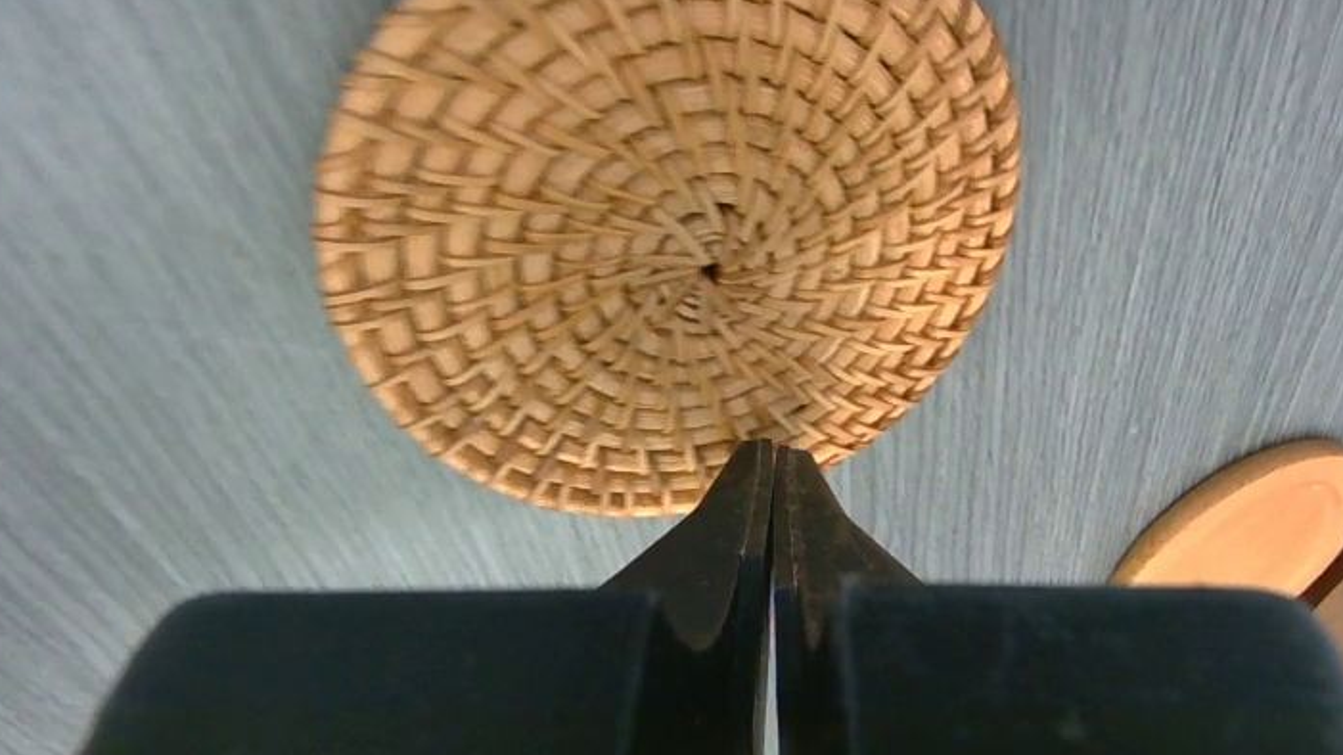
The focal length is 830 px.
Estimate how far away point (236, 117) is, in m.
0.100
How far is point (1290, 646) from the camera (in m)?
0.033
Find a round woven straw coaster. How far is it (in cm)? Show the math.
Location: (667, 173)
Edges: (317, 205), (1012, 205)
Span in the image = 1012 - 317 = 695 px
Actual span ~ 10.3 cm
Distance = focal length * actual span / span in the image = 830 * 10.3 / 695 = 12.3 cm
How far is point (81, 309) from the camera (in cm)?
10.6
